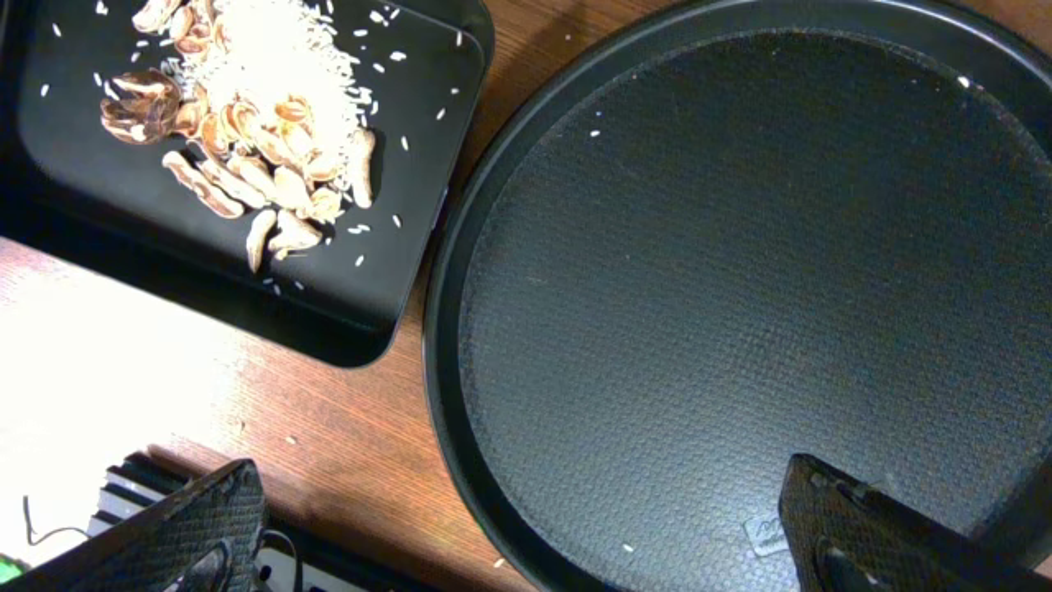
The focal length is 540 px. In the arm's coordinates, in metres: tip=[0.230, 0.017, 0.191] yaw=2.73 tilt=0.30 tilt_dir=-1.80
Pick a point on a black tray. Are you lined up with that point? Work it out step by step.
Black tray: pixel (119, 221)
Going straight down, the gripper lands at: (547, 300)
Error right in the image ~ -0.245 m
Error up in the image ~ 0.041 m
Image right, in the arm's axes = (cos(yaw), sin(yaw)) = (cos(2.73), sin(2.73)) = (-0.916, 0.400)
Image up, in the arm's axes = (-sin(yaw), cos(yaw)) = (-0.400, -0.916)
Move = error right * image right + error up * image up = -0.245 * (-0.916, 0.400) + 0.041 * (-0.400, -0.916) = (0.208, -0.136) m
Target = tip + move = (0.230, 0.017) + (0.208, -0.136) = (0.438, -0.119) m
Length of the move = sqrt(0.208**2 + (-0.136)**2) = 0.249 m
Lined up (within 0.02 m)? 0.249 >= 0.02, so no
